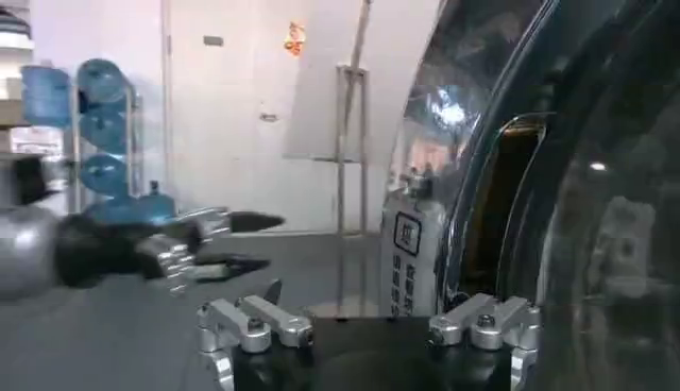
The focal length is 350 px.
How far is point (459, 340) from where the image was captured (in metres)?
0.13

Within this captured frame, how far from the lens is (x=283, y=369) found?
0.398 feet

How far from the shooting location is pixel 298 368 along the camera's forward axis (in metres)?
0.12

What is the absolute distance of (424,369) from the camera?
12.1cm
